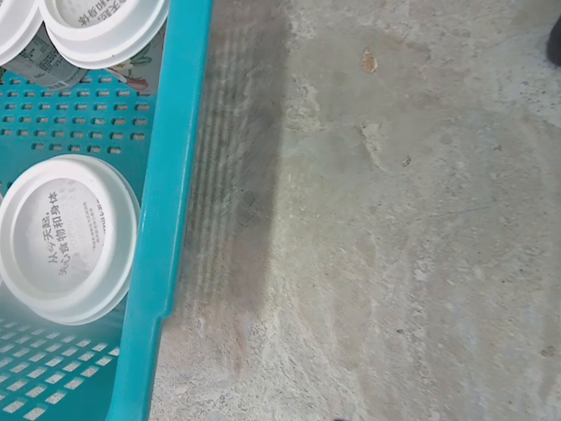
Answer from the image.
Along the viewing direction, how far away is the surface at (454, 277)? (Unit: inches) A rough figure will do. 9 inches.
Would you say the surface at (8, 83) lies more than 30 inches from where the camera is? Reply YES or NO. NO.
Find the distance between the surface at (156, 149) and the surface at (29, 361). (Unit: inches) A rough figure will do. 5 inches.
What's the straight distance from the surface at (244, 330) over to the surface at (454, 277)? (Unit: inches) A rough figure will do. 4 inches.
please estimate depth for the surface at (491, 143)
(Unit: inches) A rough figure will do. 10 inches.
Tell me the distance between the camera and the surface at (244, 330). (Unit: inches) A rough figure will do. 10 inches.
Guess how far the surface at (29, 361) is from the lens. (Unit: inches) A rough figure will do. 8 inches.
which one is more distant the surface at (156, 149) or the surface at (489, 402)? The surface at (489, 402).
